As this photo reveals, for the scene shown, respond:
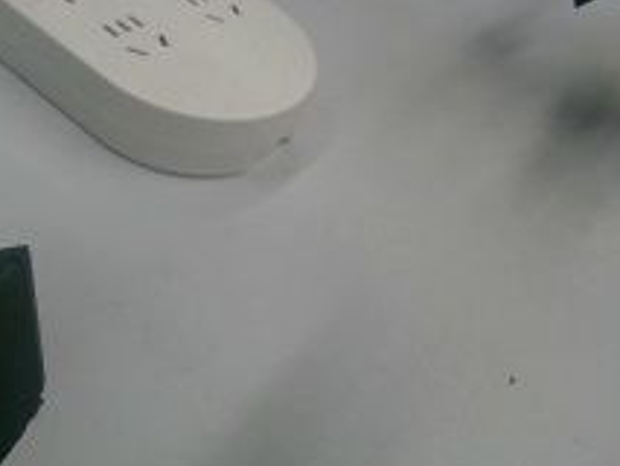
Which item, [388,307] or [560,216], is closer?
[388,307]

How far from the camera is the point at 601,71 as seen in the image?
414 mm

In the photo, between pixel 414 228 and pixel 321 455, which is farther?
pixel 414 228

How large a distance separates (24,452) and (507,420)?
0.491 ft

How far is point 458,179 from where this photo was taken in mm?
291

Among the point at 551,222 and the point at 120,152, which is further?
the point at 551,222

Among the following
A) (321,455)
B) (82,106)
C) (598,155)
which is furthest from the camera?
(598,155)

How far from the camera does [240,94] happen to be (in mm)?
229

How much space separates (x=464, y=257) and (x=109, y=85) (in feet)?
0.496

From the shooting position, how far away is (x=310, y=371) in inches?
7.87

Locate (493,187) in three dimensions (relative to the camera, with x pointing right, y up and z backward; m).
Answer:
(0.084, 0.021, -0.295)

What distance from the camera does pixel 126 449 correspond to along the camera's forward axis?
0.545 ft

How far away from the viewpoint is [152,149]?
22.4 cm

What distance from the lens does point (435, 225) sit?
26.5 centimetres

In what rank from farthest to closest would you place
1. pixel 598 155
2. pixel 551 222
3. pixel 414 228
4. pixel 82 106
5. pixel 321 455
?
pixel 598 155 → pixel 551 222 → pixel 414 228 → pixel 82 106 → pixel 321 455

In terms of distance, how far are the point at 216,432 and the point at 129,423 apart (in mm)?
24

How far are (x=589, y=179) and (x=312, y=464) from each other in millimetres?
225

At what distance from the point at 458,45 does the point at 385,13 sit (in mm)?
47

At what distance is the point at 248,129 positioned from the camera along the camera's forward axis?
0.225 metres

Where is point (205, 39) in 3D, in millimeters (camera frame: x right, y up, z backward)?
(-41, 76, -243)

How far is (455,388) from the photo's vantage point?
215mm

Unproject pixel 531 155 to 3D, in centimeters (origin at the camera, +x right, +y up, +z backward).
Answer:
(11.1, 3.9, -32.3)

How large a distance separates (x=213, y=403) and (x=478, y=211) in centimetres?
15.3
